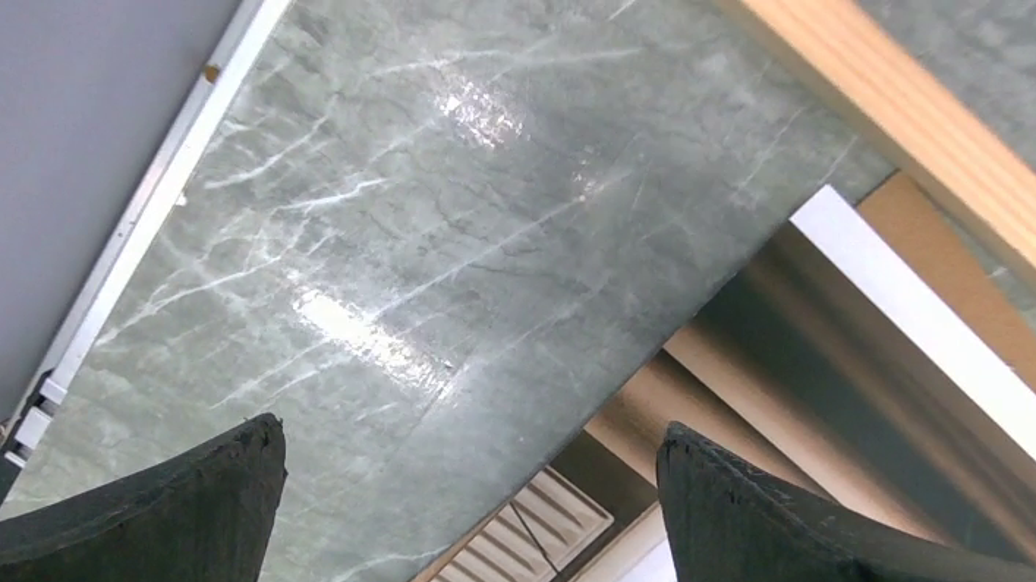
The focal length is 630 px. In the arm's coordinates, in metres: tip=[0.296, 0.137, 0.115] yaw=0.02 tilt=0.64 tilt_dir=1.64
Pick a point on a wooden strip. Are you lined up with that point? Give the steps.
Wooden strip: at (824, 37)
Where the gripper would land if lowered straight down: (491, 333)
Gap right in the image ≈ 0.107 m
Gap up in the image ≈ 0.105 m
Image right, in the arm's axes = (cos(yaw), sin(yaw)) = (cos(0.02), sin(0.02)) = (1.000, 0.020)
Image up, in the arm's axes = (-sin(yaw), cos(yaw)) = (-0.020, 1.000)
Move = gap right × image right + gap up × image up = 0.107 × (1.000, 0.020) + 0.105 × (-0.020, 1.000) = (0.105, 0.107) m
New position = tip + move = (0.296, 0.137) + (0.105, 0.107) = (0.401, 0.244) m
Length of the move = √(0.105² + 0.107²) = 0.150 m
Lined up (within 0.02 m)? 0.150 ≥ 0.02, so no
